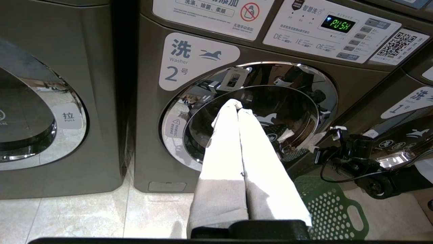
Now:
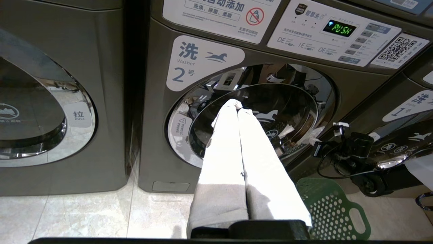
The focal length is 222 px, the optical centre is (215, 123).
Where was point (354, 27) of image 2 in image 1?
[353, 23]
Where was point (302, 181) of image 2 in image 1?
[300, 179]
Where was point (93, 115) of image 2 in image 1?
[84, 116]
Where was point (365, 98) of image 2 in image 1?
[363, 95]
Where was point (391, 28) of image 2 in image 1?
[391, 24]
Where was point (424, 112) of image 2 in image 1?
[423, 109]
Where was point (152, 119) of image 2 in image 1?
[145, 119]
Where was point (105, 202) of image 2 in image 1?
[100, 203]
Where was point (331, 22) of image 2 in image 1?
[329, 17]
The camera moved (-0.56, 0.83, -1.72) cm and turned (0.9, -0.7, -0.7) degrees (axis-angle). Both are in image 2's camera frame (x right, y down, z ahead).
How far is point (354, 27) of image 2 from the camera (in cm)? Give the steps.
Same point in image 1: (353, 23)
Lens distortion: small
Without the rotation = (353, 23) rotated by (-0.9, 0.7, 0.7) degrees = (357, 28)
Shift in x = 357 − 354 = 3 px, too small to triangulate
Estimated depth ≈ 45.2 cm
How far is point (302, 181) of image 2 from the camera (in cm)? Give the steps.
Same point in image 1: (300, 179)
Lens distortion: small
Without the rotation = (300, 179) rotated by (-0.9, 0.7, 0.7) degrees = (303, 184)
Shift in y = 184 − 181 = 3 px, too small to triangulate
Estimated depth ≈ 105.7 cm
